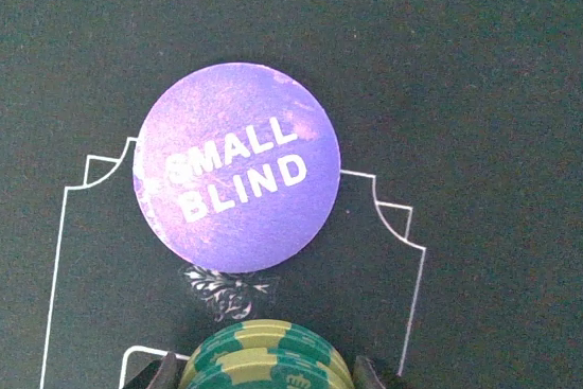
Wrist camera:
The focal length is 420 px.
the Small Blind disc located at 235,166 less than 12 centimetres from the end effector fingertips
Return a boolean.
true
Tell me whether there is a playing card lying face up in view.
No, there is no face-up playing card in view.
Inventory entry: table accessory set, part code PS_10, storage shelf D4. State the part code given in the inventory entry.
The part code is PS_10.
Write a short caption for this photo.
A purple round marker with white lettering lies on a dark surface with white line markings, above some green and yellow chips.
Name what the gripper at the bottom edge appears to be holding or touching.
Green and yellow poker chips
